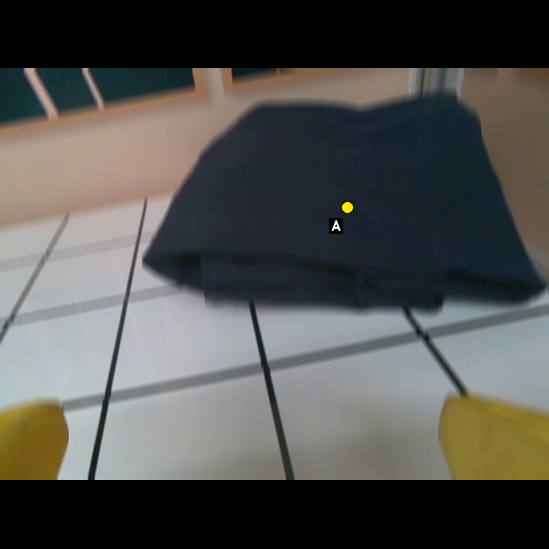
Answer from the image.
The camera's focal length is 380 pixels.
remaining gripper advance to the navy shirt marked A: 6.6in
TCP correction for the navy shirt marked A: Right by 2.5in, then up by 0.2in
